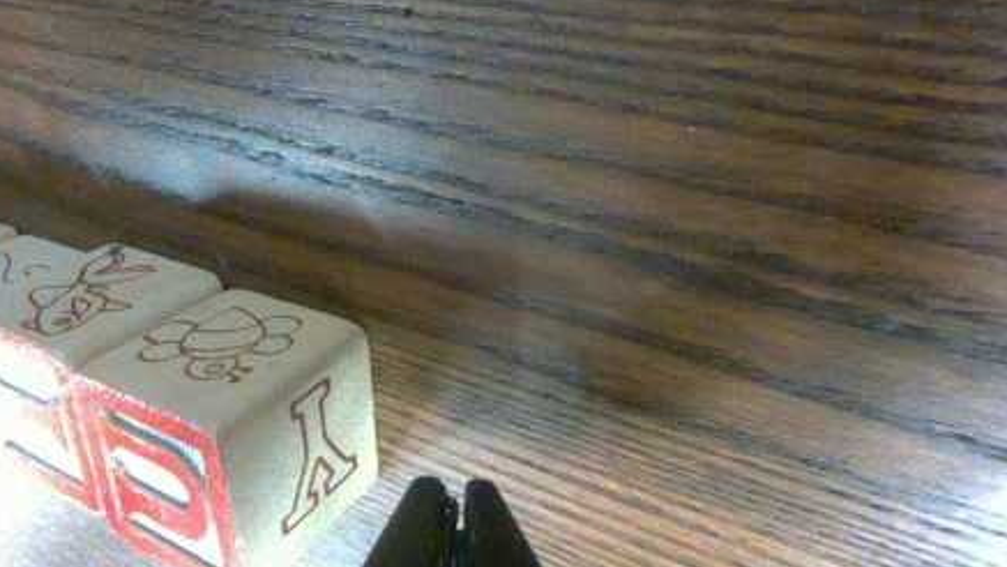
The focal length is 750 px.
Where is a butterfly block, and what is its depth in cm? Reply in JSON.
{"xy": [229, 402], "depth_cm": 9.7}
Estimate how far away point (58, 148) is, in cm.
14.2
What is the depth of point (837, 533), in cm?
8.7
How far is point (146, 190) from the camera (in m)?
0.13
